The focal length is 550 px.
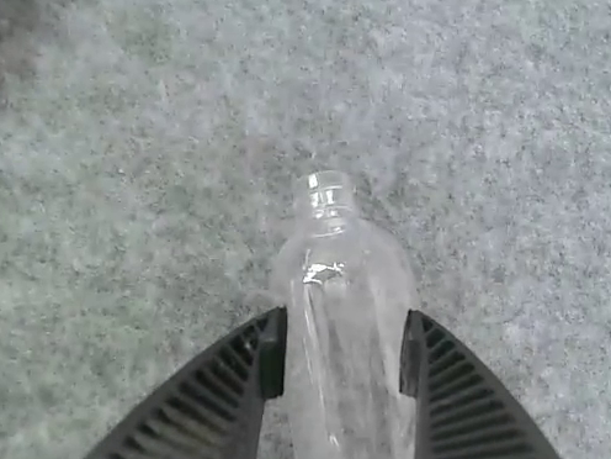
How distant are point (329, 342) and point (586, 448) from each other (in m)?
0.11

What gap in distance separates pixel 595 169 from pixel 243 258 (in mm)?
166

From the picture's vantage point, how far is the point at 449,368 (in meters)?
0.11

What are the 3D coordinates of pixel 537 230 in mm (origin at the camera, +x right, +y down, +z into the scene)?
(94, 0, 219)

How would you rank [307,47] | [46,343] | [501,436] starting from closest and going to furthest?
[501,436] < [46,343] < [307,47]

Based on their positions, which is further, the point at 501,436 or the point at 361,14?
the point at 361,14

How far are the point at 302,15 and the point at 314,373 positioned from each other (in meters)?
0.14

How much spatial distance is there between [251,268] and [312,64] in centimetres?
8.5

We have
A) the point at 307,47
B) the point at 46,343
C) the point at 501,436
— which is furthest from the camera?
the point at 307,47

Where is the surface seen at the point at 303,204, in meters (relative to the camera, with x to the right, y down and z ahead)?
(-0.001, -0.009, 0.191)

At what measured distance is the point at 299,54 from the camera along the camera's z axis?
21.3 centimetres

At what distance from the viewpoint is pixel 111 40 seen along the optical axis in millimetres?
192

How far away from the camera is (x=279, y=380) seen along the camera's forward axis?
0.406 feet

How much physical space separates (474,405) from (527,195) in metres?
0.15

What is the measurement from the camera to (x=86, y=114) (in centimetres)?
18.1

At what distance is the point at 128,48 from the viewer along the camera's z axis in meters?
0.19

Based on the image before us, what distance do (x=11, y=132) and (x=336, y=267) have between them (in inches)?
4.12

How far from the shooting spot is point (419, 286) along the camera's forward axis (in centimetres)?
19.4

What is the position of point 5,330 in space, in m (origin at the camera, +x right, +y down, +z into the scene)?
(-0.079, 0.027, 0.154)

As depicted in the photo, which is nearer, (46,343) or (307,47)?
(46,343)

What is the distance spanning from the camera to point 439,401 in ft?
0.33

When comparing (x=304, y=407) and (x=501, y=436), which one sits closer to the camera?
(x=501, y=436)

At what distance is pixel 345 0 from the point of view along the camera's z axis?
229 millimetres
